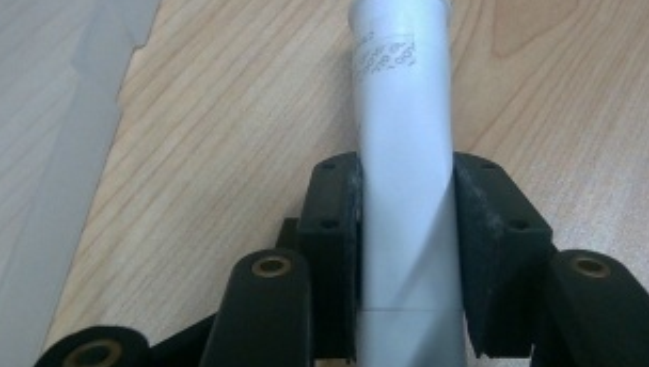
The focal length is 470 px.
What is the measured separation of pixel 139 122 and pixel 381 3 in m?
0.07

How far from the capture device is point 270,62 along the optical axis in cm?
13.3

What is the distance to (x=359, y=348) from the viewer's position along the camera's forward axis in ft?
0.27

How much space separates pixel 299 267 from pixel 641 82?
0.372 ft

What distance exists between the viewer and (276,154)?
12.1cm

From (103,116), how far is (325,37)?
0.214 feet

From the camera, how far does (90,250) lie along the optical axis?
0.12 meters

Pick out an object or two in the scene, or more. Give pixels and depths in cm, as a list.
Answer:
- white tube [404, 180]: 8.7 cm

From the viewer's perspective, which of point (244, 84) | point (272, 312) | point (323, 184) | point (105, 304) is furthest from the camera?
point (244, 84)

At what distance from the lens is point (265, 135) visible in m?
0.12

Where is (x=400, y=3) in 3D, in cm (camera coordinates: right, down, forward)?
(1.6, -3.8, 9.6)

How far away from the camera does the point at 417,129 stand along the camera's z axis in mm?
89

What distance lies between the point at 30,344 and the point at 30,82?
7.2 cm

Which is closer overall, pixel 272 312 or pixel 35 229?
pixel 272 312

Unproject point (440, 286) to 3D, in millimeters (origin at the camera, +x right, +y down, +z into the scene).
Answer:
(21, 19, 82)

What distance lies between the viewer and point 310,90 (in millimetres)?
129

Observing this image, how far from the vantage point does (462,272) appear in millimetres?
85

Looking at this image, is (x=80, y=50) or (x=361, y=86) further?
(x=80, y=50)
